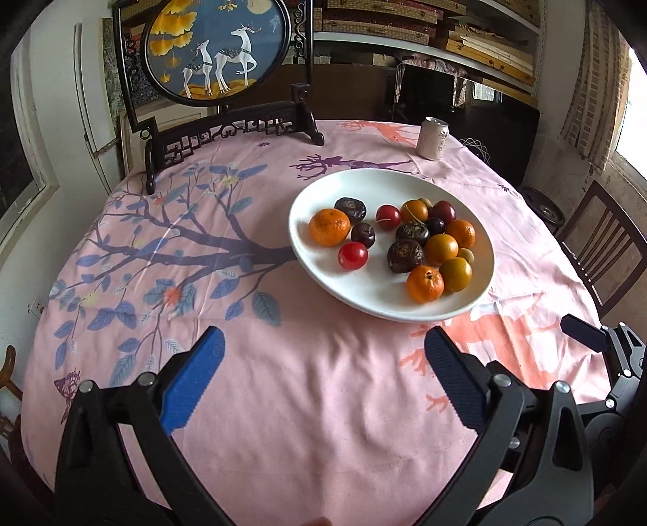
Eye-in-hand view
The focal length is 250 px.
Give me the depth of the surface at (263,408). [millimeters] Tell me briefly.
Depth: 170 millimetres.
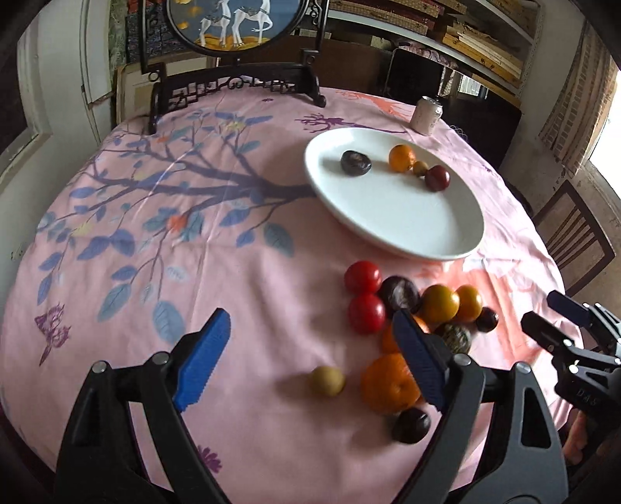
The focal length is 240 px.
Give me the depth of the surface at (236,240). [millimeters] Tell me briefly.
Depth: 221 millimetres.
